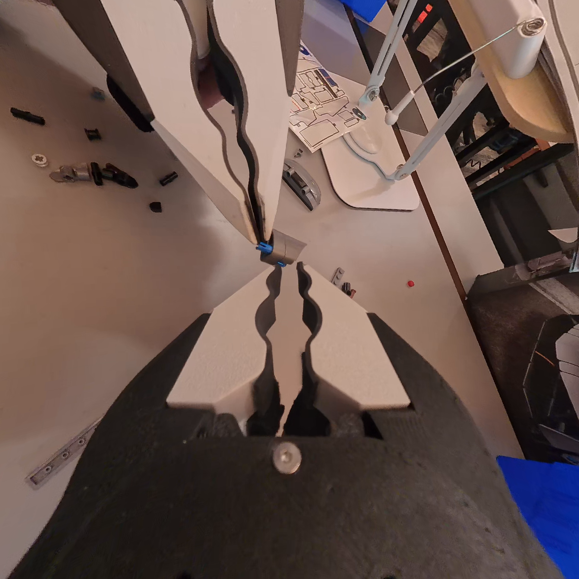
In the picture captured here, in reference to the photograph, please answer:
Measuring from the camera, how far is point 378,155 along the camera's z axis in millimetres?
351

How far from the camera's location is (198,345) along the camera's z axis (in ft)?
0.262

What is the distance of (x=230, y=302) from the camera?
0.327 feet

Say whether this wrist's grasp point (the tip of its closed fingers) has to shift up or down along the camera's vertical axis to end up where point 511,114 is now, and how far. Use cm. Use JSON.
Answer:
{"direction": "up", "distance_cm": 11.3}

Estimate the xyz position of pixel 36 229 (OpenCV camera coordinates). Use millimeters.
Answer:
(-164, -39, 157)

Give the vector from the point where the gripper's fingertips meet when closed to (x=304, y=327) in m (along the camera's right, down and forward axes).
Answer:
(0.013, 0.050, 0.073)

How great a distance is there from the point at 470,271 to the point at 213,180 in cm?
42.9

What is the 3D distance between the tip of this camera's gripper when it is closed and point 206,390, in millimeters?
99

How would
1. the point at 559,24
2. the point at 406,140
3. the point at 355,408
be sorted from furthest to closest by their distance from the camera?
1. the point at 406,140
2. the point at 559,24
3. the point at 355,408

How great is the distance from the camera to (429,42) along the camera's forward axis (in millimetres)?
2031

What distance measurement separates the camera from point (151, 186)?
0.199 meters

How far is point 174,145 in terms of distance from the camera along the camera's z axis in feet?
0.333

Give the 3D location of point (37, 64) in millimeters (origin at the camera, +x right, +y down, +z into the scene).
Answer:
(-192, -172, 186)

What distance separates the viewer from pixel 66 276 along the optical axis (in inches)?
6.19

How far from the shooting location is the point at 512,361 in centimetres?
31.6

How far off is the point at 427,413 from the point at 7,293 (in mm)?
218

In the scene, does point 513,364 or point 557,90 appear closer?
point 557,90

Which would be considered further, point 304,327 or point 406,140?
point 406,140

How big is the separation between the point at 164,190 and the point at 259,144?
5.17 inches

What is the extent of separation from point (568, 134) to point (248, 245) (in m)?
0.242

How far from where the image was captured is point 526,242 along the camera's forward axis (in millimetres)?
943

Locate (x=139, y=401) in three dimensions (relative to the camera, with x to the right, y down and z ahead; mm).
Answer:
(-39, 29, 63)

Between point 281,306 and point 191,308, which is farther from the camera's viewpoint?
point 281,306

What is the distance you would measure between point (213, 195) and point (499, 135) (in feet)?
7.093

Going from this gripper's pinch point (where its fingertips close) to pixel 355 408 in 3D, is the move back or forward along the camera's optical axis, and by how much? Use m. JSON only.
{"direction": "back", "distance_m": 0.089}

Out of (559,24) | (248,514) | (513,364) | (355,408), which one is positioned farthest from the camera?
(513,364)
